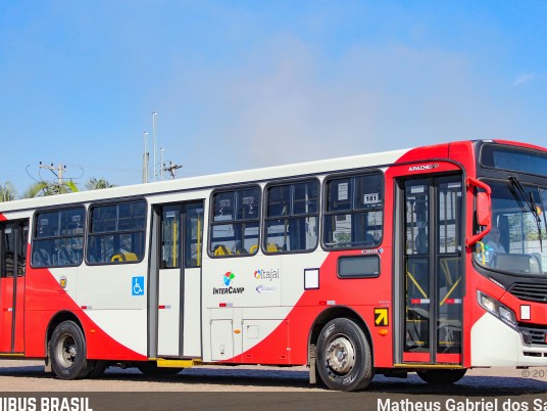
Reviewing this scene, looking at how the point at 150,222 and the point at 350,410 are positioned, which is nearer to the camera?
the point at 350,410

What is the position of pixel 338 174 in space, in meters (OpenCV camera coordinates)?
(0.98, -0.47, 15.49)

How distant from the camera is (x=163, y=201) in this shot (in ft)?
59.6

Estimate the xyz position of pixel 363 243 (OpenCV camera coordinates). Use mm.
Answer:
(1319, 559, 14989)

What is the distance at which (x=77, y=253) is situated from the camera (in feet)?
64.2

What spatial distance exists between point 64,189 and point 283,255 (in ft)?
94.5

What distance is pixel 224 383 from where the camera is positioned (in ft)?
58.2

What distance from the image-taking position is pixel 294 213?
16.0m

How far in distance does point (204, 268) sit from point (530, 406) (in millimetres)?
6469

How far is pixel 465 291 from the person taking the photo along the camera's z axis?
13.7 metres

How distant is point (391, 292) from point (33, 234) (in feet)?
29.2

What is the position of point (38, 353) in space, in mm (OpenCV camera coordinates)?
(-4621, 2897, 20099)

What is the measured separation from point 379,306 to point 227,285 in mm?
3188

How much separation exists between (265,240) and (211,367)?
351 inches

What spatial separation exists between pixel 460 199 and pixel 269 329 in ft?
13.0

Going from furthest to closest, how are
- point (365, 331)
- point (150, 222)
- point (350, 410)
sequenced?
1. point (150, 222)
2. point (365, 331)
3. point (350, 410)

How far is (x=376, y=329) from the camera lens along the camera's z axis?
14.7 metres

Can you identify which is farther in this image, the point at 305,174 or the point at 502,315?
the point at 305,174

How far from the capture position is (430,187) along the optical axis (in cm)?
1449

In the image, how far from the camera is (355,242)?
1514 cm

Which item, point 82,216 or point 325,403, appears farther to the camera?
point 82,216

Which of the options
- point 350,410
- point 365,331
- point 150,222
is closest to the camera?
point 350,410

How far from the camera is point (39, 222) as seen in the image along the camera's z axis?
20537mm
